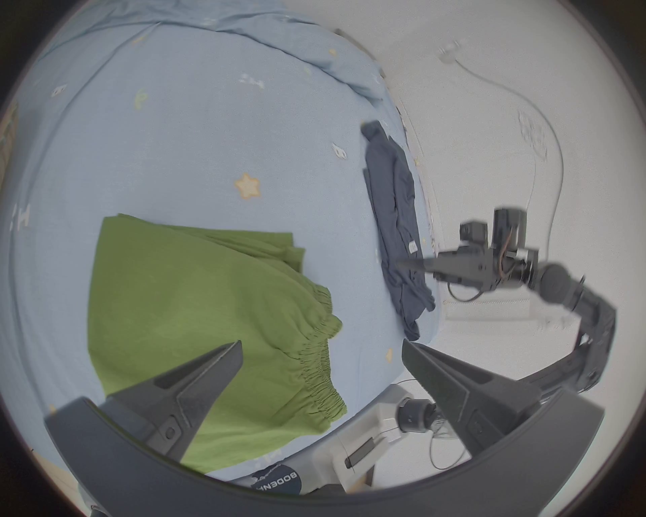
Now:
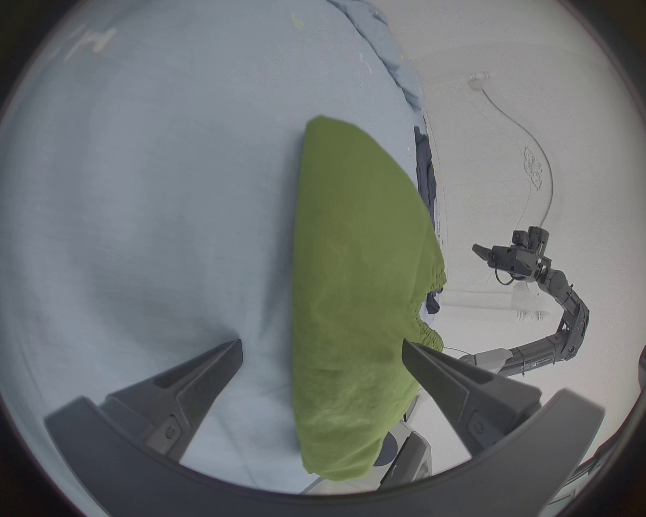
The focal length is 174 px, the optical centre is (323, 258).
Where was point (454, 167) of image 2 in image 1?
[441, 155]
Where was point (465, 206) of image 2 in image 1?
[460, 199]
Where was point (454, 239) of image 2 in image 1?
[453, 240]
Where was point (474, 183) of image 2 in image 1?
[467, 170]
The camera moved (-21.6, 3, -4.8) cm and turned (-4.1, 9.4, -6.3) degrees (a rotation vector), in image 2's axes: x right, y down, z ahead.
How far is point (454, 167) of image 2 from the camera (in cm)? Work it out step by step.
Match in image 1: (441, 155)
Lens distortion: too large to triangulate
Depth ≈ 71.9 cm
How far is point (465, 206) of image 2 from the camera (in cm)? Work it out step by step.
Match in image 1: (460, 199)
Lens distortion: too large to triangulate
Depth ≈ 69.9 cm
